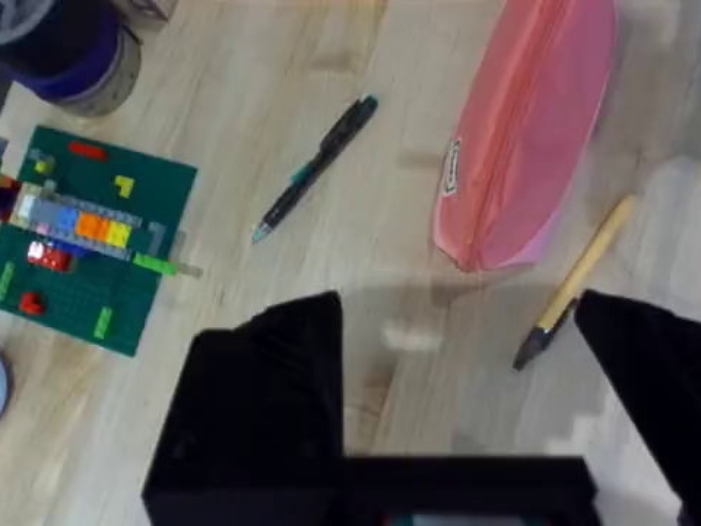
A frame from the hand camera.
1. Depth of point (63, 345) from the viewer?
A: 22 cm B: 170 cm C: 86 cm D: 43 cm
D
2. Could you estimate how far point (377, 339) is from the camera?
A: 17 cm B: 26 cm C: 11 cm D: 39 cm
D
3. whether point (346, 418) is farther from the viewer than point (82, 152)
A: Yes B: No
B
4. From where this photo was taken, how far away is point (98, 130)?
A: 46 cm B: 11 cm C: 17 cm D: 28 cm
A
5. Does the gap between the lens and point (259, 268) exceed 30 cm?
A: No B: Yes
B
6. What's the depth of point (254, 123) in this frame?
A: 44 cm B: 23 cm C: 157 cm D: 83 cm
A
